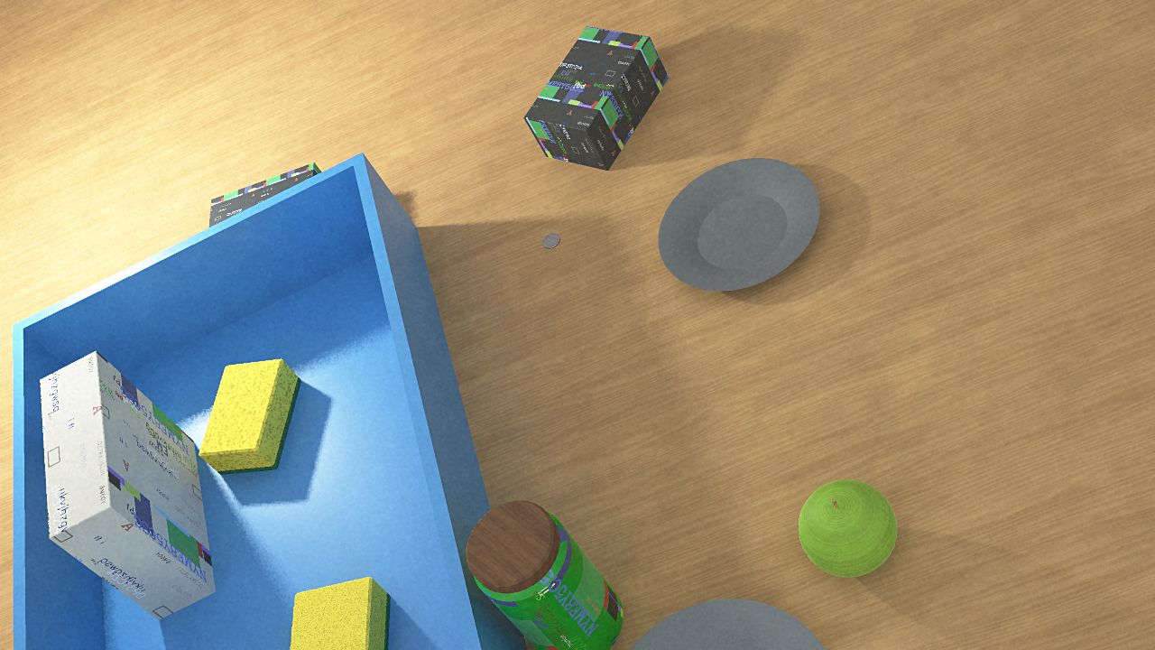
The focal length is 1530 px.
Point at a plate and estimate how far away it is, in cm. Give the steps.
Pixel: (739, 224)
Opposite edges: (663, 262), (814, 186)
Size in the image = sqrt((814 - 663)**2 + (262 - 186)**2) = 169 px
Actual size ~ 15.4 cm
Distance from the camera = focal length * actual size / size in the image = 1530 * 15.4 / 169 = 139.4 cm
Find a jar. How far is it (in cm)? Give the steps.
Pixel: (542, 580)
Opposite edges: (508, 617), (581, 549)
Size in the image = sqrt((581 - 508)**2 + (617 - 549)**2) = 100 px
Actual size ~ 7.4 cm
Distance from the camera = focal length * actual size / size in the image = 1530 * 7.4 / 100 = 113.2 cm
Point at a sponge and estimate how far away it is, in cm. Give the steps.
Pixel: (251, 417)
Opposite edges: (235, 473), (265, 361)
Size in the image = sqrt((265 - 235)**2 + (473 - 361)**2) = 116 px
Actual size ~ 11.2 cm
Distance from the camera = focal length * actual size / size in the image = 1530 * 11.2 / 116 = 147.7 cm
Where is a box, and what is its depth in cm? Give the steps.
Pixel: (124, 487)
Opposite edges: (102, 356), (138, 604)
Size in the image = sqrt((138 - 102)**2 + (604 - 356)**2) = 251 px
Actual size ~ 22.7 cm
Distance from the camera = focal length * actual size / size in the image = 1530 * 22.7 / 251 = 138.4 cm
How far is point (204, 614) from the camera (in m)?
1.39
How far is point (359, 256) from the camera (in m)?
1.58
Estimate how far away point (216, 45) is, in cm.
191.9
